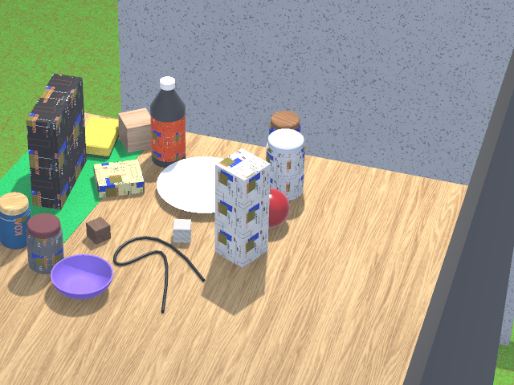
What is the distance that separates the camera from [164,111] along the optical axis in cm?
319.6

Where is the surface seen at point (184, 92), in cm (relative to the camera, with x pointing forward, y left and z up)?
(372.1, 16.5, 22.7)

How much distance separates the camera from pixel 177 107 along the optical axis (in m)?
3.202

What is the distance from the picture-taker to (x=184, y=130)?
10.650ft

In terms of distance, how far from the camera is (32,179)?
10.247 feet

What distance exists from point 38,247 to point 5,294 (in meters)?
0.104

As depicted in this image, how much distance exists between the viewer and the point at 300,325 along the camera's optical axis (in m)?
2.904

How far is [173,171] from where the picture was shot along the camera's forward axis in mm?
3243

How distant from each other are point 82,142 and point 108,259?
30.3 centimetres

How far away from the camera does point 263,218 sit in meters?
3.007

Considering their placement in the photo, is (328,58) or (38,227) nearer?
(38,227)

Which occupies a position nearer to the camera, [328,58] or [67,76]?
[67,76]

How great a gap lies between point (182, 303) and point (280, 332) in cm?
19.0

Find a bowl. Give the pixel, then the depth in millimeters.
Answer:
(82, 276), 2992 millimeters

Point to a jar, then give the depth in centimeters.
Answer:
(44,242), 294.9 centimeters

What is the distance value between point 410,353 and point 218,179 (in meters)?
0.467

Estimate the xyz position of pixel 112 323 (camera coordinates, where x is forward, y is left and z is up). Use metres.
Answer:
(2.896, 0.255, -0.232)

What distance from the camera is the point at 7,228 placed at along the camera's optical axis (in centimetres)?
302.2

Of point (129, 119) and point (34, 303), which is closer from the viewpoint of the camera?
point (34, 303)
